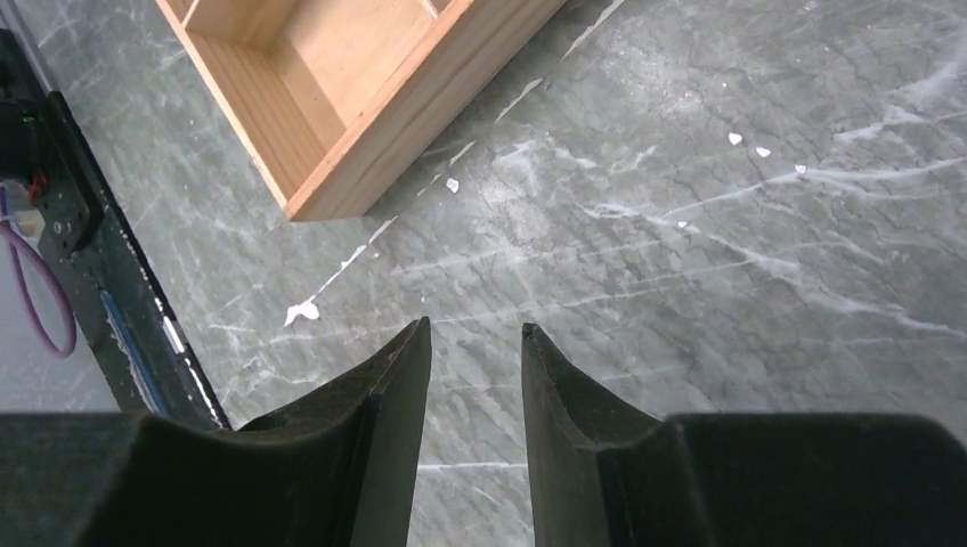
1. How far is it, along the gripper's heading, from the fingertips to the wooden tray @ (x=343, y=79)? I need it in millimeters.
157mm
2. Does the wooden tray appear on the left or right relative to the tool tip?
Left
